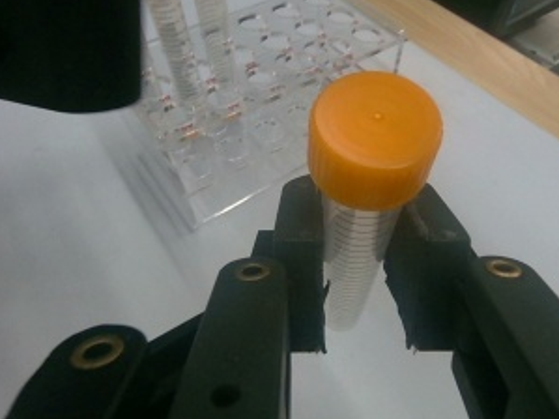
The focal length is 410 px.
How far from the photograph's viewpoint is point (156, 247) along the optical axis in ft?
0.789

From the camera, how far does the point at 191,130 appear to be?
0.639ft

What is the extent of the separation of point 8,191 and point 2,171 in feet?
0.063

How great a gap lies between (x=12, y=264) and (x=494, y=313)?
0.254 m

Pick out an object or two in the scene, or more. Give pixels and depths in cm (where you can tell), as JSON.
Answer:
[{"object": "orange cap", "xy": [374, 141], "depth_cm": 5.4}, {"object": "clear plastic rack", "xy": [249, 130]}]

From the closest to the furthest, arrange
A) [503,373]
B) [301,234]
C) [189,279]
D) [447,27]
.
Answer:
1. [503,373]
2. [301,234]
3. [189,279]
4. [447,27]

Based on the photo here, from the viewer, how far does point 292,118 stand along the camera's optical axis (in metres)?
0.239

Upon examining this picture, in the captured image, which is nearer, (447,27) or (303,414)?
(303,414)

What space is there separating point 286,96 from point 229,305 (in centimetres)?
16.7

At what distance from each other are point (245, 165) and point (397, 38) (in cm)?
11.5

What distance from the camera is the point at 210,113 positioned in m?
0.201

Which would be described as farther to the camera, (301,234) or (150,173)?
(150,173)

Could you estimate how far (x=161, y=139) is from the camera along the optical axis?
0.626ft

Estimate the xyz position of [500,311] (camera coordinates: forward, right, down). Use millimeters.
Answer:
(58, 33, 15)

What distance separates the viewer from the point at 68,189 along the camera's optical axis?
26.9cm

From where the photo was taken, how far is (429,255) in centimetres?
7.2

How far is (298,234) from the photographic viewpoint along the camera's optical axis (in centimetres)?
7.6

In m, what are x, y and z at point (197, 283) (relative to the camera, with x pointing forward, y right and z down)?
(0.226, -0.044, 0.040)
